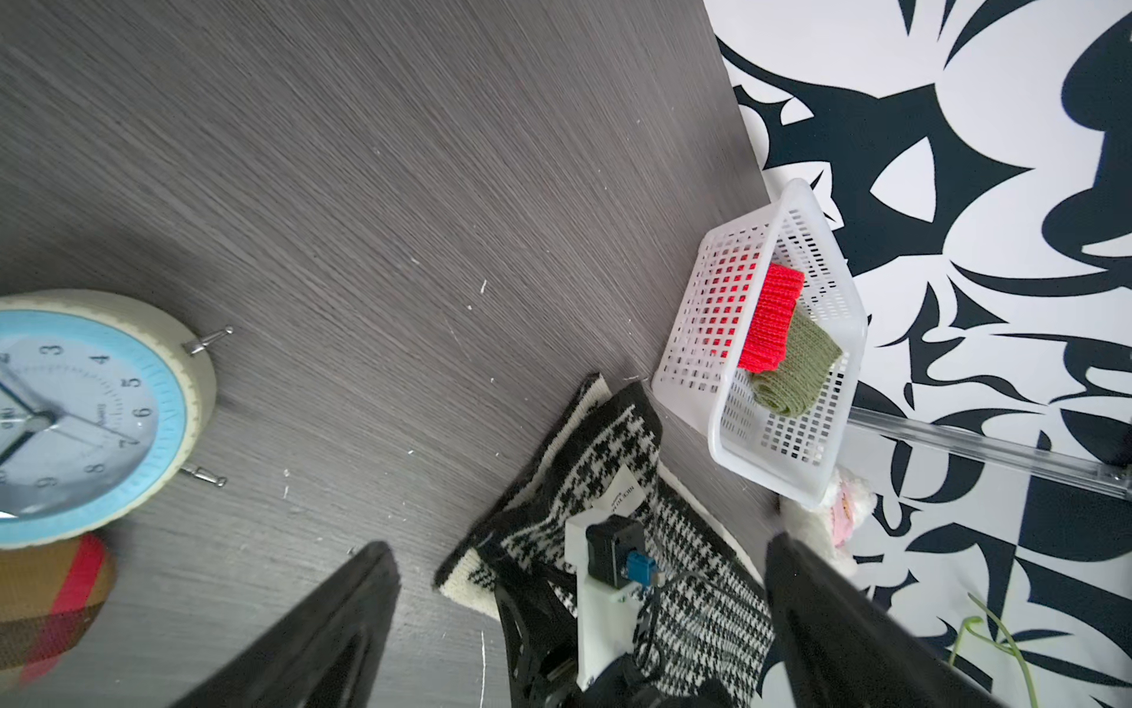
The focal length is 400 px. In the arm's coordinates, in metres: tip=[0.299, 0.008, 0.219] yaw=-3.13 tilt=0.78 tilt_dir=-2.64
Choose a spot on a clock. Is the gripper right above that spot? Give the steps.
Clock: pixel (108, 377)
Spot straight below the gripper: (359, 396)
Gap right in the image ~ -0.095 m
Gap up in the image ~ 0.032 m
Image right, in the arm's axes = (cos(yaw), sin(yaw)) = (cos(-3.13), sin(-3.13)) = (-1.000, -0.012)
Image up, in the arm's axes = (-sin(yaw), cos(yaw)) = (0.012, -1.000)
Move = gap right * image right + gap up * image up = -0.095 * (-1.000, -0.012) + 0.032 * (0.012, -1.000) = (0.095, -0.031) m
Goal = tip + move = (0.299, 0.008) + (0.095, -0.031) = (0.394, -0.023) m
Length of the move = sqrt(0.095**2 + (-0.031)**2) = 0.100 m
Lined up (within 0.02 m)? 0.100 >= 0.02, so no
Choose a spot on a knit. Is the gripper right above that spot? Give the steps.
Knit: pixel (764, 347)
Spot straight below the gripper: (359, 396)
Gap right in the image ~ 0.380 m
Gap up in the image ~ 0.003 m
Image right, in the arm's axes = (cos(yaw), sin(yaw)) = (cos(-3.13), sin(-3.13)) = (-1.000, -0.012)
Image up, in the arm's axes = (-sin(yaw), cos(yaw)) = (0.012, -1.000)
Move = gap right * image right + gap up * image up = 0.380 * (-1.000, -0.012) + 0.003 * (0.012, -1.000) = (-0.380, -0.008) m
Goal = tip + move = (0.299, 0.008) + (-0.380, -0.008) = (-0.081, 0.000) m
Length of the move = sqrt((-0.380)**2 + (-0.008)**2) = 0.380 m
Lined up (within 0.02 m)? 0.380 >= 0.02, so no
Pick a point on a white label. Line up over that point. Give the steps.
White label: pixel (622, 497)
Spot straight below the gripper: (359, 396)
Gap right in the image ~ 0.215 m
Gap up in the image ~ -0.124 m
Image right, in the arm's axes = (cos(yaw), sin(yaw)) = (cos(-3.13), sin(-3.13)) = (-1.000, -0.012)
Image up, in the arm's axes = (-sin(yaw), cos(yaw)) = (0.012, -1.000)
Move = gap right * image right + gap up * image up = 0.215 * (-1.000, -0.012) + (-0.124) * (0.012, -1.000) = (-0.216, 0.121) m
Goal = tip + move = (0.299, 0.008) + (-0.216, 0.121) = (0.083, 0.129) m
Length of the move = sqrt((-0.216)**2 + 0.121**2) = 0.248 m
Lined up to begin with (within 0.02 m)? 0.248 >= 0.02, so no
